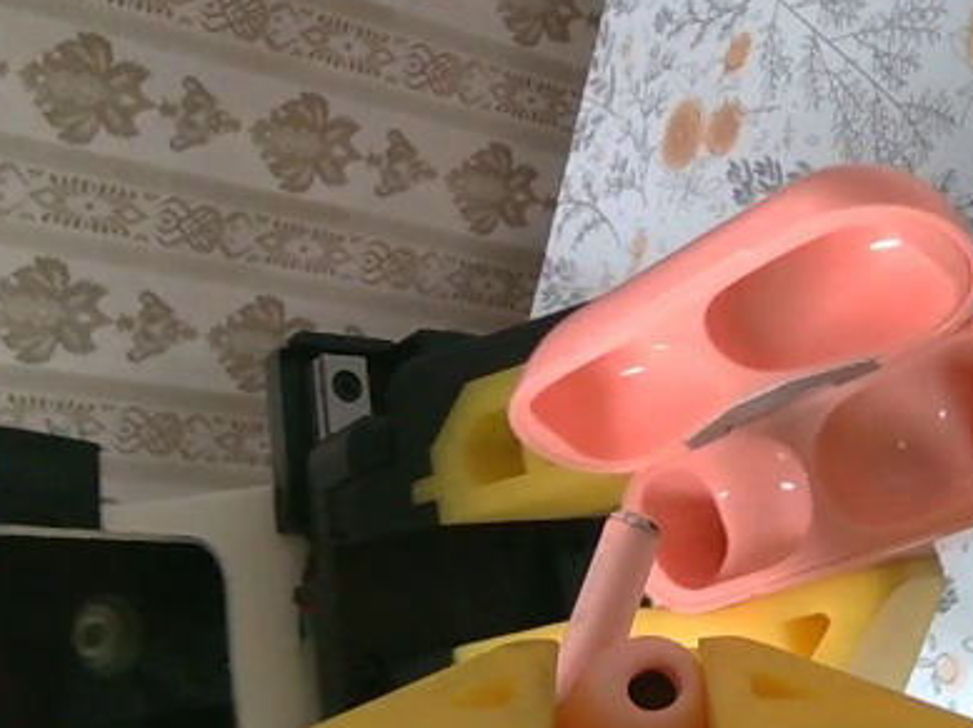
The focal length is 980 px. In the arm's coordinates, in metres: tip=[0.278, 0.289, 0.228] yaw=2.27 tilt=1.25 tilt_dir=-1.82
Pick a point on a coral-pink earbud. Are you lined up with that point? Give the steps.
Coral-pink earbud: at (624, 696)
Where the gripper would land if lowered straight down: (630, 684)
Gap right in the image ≈ 0.011 m
Gap up in the image ≈ -0.003 m
Image right, in the arm's axes = (cos(yaw), sin(yaw)) = (cos(2.27), sin(2.27)) = (-0.644, 0.765)
Image up, in the arm's axes = (-sin(yaw), cos(yaw)) = (-0.765, -0.644)
Move = gap right × image right + gap up × image up = 0.011 × (-0.644, 0.765) + (-0.003) × (-0.765, -0.644) = (-0.005, 0.010) m
Goal = tip + move = (0.278, 0.289) + (-0.005, 0.010) = (0.273, 0.299) m
Distance to move = √((-0.005)² + 0.010²) = 0.011 m
Lined up (within 0.02 m)? 0.011 < 0.02, so yes
